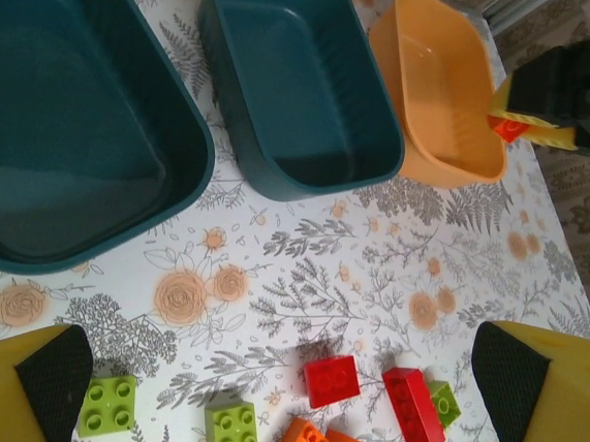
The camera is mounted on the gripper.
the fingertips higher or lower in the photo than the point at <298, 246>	lower
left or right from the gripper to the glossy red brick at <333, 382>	right
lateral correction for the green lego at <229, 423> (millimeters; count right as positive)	-32
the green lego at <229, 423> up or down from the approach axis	down
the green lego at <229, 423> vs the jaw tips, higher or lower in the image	lower
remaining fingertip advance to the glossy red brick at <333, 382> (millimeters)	157
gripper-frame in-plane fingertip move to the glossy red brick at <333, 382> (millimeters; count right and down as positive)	[46, 208]
